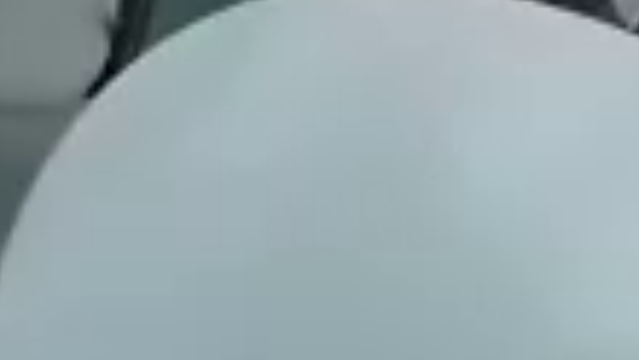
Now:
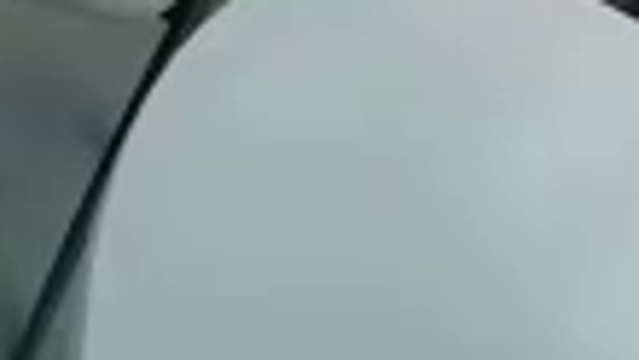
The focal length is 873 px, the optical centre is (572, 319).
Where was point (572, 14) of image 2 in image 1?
[473, 16]
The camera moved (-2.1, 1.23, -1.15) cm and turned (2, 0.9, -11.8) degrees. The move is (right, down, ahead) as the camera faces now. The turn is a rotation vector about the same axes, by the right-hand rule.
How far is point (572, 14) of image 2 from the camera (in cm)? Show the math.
In image 1: (473, 16)
Lens distortion: too large to triangulate
Depth: about 36.8 cm
